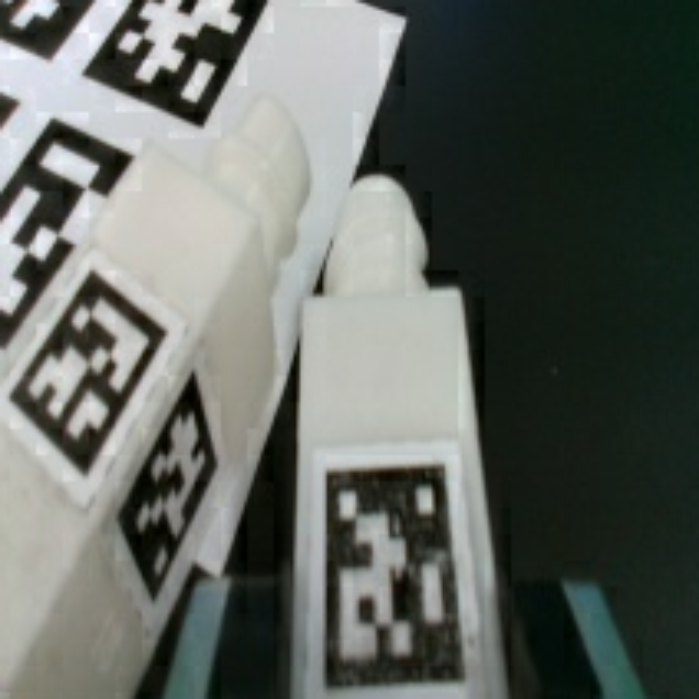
Please report the distance between the lens and the spot at column 150, row 136. Round it. about 16 centimeters
Of the spot at column 502, row 120 and the spot at column 502, row 357, which one is farther from the camera? the spot at column 502, row 120
does the spot at column 522, row 24 sit closer to the lens than the spot at column 169, row 591 does no
